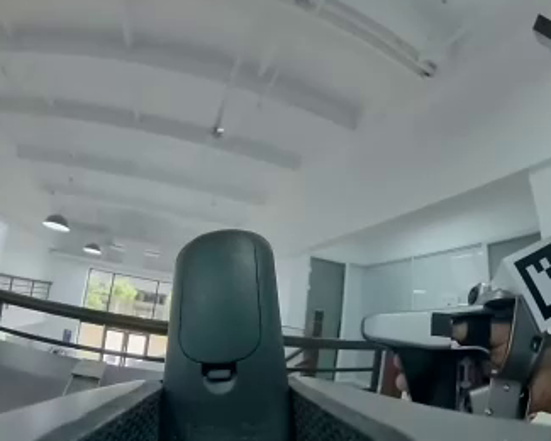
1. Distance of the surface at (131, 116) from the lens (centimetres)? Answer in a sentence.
In this image, the depth of the surface at (131, 116) is roughly 366 centimetres.
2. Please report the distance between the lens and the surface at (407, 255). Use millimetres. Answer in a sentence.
Along the camera's viewing axis, the surface at (407, 255) is 4618 millimetres out.
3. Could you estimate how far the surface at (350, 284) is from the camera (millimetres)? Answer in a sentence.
The surface at (350, 284) appears at a camera distance of 5333 millimetres.
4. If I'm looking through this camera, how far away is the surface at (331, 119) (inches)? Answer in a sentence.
Seen from the camera, the surface at (331, 119) lies at a depth of 131 inches.
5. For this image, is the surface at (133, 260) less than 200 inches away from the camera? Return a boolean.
False
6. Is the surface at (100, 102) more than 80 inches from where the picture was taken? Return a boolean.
True
